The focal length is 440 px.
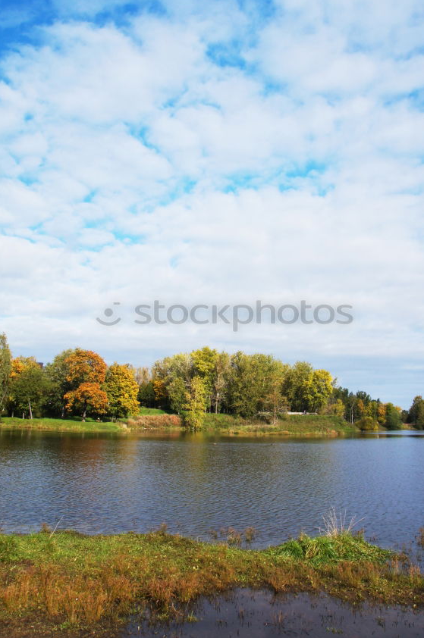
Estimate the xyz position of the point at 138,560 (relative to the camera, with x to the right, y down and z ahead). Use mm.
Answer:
(-2566, 8536, 15592)

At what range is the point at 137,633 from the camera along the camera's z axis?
436 inches

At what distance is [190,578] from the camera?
14.0 meters

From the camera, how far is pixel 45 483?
3252 centimetres

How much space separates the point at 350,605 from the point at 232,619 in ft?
12.0

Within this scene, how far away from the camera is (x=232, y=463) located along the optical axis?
156 feet

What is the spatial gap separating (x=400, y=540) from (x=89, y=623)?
1574 cm

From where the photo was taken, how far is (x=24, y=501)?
26.8 meters

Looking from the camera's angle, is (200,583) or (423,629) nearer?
(423,629)

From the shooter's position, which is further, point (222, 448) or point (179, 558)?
point (222, 448)

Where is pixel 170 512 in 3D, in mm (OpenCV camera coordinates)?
(-2359, 11164, 25306)

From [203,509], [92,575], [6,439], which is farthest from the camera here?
[6,439]

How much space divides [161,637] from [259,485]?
24.9 metres

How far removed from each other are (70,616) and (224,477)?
91.0ft

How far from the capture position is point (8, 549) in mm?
15905

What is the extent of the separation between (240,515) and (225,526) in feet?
8.74

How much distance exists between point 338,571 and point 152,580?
6476 mm

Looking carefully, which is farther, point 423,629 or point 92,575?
point 92,575

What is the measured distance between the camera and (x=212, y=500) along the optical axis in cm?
2894

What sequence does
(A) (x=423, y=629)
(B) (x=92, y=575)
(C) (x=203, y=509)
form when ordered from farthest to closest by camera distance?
(C) (x=203, y=509), (B) (x=92, y=575), (A) (x=423, y=629)

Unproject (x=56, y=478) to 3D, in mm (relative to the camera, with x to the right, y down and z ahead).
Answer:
(-12059, 12573, 34766)

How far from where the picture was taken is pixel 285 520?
24136 millimetres

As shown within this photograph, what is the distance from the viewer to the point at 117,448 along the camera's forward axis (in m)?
59.2
